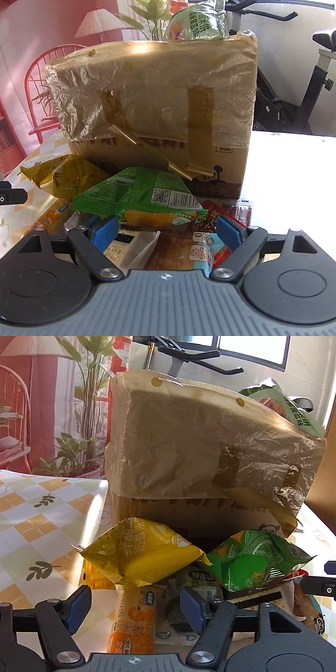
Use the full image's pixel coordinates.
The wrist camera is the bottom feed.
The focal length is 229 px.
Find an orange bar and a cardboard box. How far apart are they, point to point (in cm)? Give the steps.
Orange bar: at (136, 622), depth ≈ 20.6 cm
Cardboard box: at (200, 452), depth ≈ 22.1 cm
Gap across the image ≈ 18.3 cm
Depth gap = 22.1 - 20.6 = 1.5 cm
Distance = √(gap across the image² + depth gap²) = √(18.3² + 1.5²) = 18.4 cm
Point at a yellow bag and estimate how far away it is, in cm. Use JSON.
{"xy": [139, 555], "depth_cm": 20.4}
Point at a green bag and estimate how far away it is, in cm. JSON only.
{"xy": [255, 561], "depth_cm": 20.1}
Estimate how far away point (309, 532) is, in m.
0.429
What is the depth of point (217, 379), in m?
1.037
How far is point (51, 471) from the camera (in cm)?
86.4
